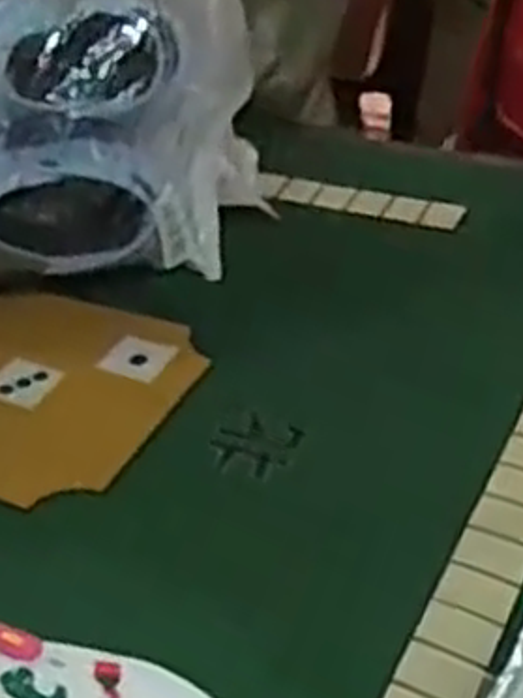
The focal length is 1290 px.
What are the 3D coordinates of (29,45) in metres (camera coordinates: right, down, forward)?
(-0.161, -0.211, 0.879)

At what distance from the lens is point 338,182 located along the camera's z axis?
3.536 feet

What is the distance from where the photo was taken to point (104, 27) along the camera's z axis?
883mm

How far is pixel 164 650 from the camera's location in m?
0.888

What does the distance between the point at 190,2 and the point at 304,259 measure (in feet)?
0.676

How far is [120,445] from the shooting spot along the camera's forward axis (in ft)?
2.666

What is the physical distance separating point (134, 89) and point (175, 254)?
12.5 cm

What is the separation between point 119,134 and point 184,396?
0.636 ft

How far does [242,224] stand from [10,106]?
0.685 ft

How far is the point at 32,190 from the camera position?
0.871 metres

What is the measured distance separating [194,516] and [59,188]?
9.48 inches

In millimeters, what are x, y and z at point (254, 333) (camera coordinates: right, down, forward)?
(-6, -12, 930)

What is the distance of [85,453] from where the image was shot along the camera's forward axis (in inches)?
31.82

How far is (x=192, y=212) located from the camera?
3.134 feet

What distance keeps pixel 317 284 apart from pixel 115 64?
0.217 meters

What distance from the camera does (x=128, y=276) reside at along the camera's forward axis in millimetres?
942

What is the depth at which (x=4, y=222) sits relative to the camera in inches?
34.51

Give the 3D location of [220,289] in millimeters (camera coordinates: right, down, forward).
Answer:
(-31, -44, 951)
